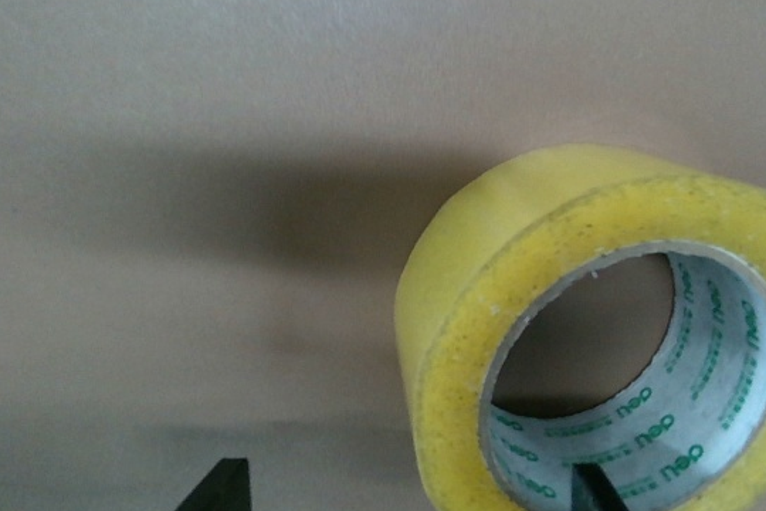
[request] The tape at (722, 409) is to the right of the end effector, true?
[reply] Yes
